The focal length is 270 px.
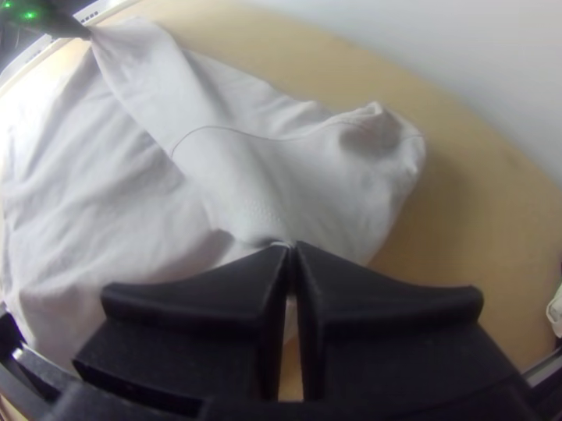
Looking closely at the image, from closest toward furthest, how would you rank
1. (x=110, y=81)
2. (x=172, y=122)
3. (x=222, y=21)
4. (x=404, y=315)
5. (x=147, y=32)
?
1. (x=404, y=315)
2. (x=172, y=122)
3. (x=110, y=81)
4. (x=147, y=32)
5. (x=222, y=21)

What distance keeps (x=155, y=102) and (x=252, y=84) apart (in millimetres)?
111

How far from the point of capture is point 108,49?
29.0cm

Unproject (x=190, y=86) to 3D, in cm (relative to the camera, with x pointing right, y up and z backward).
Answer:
(-9.8, 12.8, -25.1)

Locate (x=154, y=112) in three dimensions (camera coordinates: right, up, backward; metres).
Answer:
(-0.136, 0.100, -0.248)

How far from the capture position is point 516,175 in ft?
0.801

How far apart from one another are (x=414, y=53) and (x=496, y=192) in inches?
11.71

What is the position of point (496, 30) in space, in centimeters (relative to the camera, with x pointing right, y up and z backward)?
(32.8, 26.2, -23.5)

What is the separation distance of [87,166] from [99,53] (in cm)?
20.1

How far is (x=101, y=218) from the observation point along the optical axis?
8.51 inches

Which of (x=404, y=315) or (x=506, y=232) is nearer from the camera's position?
(x=404, y=315)

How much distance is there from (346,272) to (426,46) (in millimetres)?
469

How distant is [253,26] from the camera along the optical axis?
36.5 cm

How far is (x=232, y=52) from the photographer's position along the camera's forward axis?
328 mm

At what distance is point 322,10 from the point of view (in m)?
0.432

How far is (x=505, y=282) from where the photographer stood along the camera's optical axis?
188 mm

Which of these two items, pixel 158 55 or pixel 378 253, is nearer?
pixel 378 253

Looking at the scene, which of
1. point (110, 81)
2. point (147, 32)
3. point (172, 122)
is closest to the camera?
point (172, 122)

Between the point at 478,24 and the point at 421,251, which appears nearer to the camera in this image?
the point at 421,251

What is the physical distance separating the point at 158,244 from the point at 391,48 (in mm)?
487

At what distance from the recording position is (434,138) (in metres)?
0.264

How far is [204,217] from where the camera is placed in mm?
205

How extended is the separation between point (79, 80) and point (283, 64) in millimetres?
340
